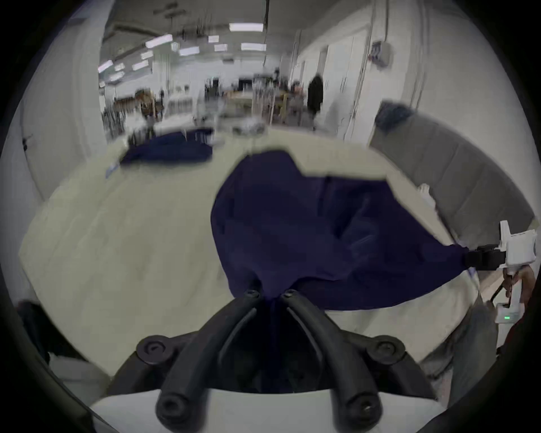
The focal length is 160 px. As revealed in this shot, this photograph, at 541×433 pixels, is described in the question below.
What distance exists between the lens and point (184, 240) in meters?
0.250

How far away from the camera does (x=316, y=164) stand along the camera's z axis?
530mm

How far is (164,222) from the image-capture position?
270mm

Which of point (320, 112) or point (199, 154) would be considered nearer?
point (199, 154)

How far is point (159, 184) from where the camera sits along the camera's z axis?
0.350m

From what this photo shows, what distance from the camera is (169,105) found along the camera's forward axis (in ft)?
4.184

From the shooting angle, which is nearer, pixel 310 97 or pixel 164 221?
pixel 164 221

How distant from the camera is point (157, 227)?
258 millimetres

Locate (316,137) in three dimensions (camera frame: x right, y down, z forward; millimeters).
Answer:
(269, -469, 845)

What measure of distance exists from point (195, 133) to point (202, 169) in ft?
0.884

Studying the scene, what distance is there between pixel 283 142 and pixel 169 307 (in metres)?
0.695

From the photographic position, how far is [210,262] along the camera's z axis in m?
0.230

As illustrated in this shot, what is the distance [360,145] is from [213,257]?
3.771ft

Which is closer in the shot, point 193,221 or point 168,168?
point 193,221

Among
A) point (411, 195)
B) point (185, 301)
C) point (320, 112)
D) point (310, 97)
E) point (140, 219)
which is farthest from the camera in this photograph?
point (320, 112)

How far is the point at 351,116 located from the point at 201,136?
255.1cm

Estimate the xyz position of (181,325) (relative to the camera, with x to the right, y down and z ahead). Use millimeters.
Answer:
(-114, 139, 155)

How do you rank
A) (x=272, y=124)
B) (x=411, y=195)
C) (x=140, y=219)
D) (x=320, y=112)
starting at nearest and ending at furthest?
(x=140, y=219)
(x=411, y=195)
(x=272, y=124)
(x=320, y=112)

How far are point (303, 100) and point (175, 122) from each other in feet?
7.737

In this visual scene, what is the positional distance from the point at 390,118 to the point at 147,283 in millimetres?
1226

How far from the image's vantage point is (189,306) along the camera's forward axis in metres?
0.176

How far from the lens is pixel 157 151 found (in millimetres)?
418

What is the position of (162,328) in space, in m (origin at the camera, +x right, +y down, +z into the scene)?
(-0.142, 0.145, 0.145)
